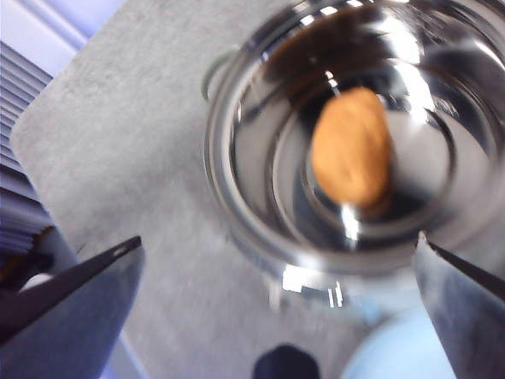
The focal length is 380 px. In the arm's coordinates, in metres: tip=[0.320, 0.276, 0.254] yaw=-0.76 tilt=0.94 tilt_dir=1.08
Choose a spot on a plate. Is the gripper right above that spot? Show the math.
Plate: pixel (402, 353)
Going straight down, the gripper lands at: (371, 333)
Gap right in the image ~ 0.023 m
Gap up in the image ~ -0.015 m
Image right, in the arm's axes = (cos(yaw), sin(yaw)) = (cos(-0.76), sin(-0.76)) = (0.725, -0.689)
Image up, in the arm's axes = (-sin(yaw), cos(yaw)) = (0.689, 0.725)
Move = gap right * image right + gap up * image up = 0.023 * (0.725, -0.689) + (-0.015) * (0.689, 0.725) = (0.006, -0.027) m
New position = tip + move = (0.320, 0.276) + (0.006, -0.027) = (0.326, 0.249) m
Distance to move = sqrt(0.006**2 + (-0.027)**2) = 0.028 m
Lined up (within 0.02 m)? 0.028 >= 0.02, so no
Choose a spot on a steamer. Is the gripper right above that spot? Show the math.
Steamer: pixel (231, 182)
Going straight down, the gripper lands at: (371, 333)
Gap right in the image ~ -0.078 m
Gap up in the image ~ 0.095 m
Image right, in the arm's axes = (cos(yaw), sin(yaw)) = (cos(-0.76), sin(-0.76)) = (0.725, -0.689)
Image up, in the arm's axes = (-sin(yaw), cos(yaw)) = (0.689, 0.725)
Move = gap right * image right + gap up * image up = -0.078 * (0.725, -0.689) + 0.095 * (0.689, 0.725) = (0.009, 0.123) m
New position = tip + move = (0.320, 0.276) + (0.009, 0.123) = (0.329, 0.399) m
Distance to move = sqrt(0.009**2 + 0.123**2) = 0.123 m
Lined up (within 0.02 m)? 0.123 >= 0.02, so no
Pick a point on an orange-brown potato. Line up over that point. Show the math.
Orange-brown potato: pixel (350, 148)
Going straight down, the gripper lands at: (371, 333)
Gap right in the image ~ 0.013 m (measured parallel to the ground, though from here the point appears left of the landing spot)
Gap up in the image ~ 0.113 m
Image right, in the arm's axes = (cos(yaw), sin(yaw)) = (cos(-0.76), sin(-0.76)) = (0.725, -0.689)
Image up, in the arm's axes = (-sin(yaw), cos(yaw)) = (0.689, 0.725)
Move = gap right * image right + gap up * image up = 0.013 * (0.725, -0.689) + 0.113 * (0.689, 0.725) = (0.087, 0.073) m
New position = tip + move = (0.320, 0.276) + (0.087, 0.073) = (0.407, 0.349) m
Distance to move = sqrt(0.087**2 + 0.073**2) = 0.114 m
Already lined up (within 0.02 m)? 0.114 >= 0.02, so no
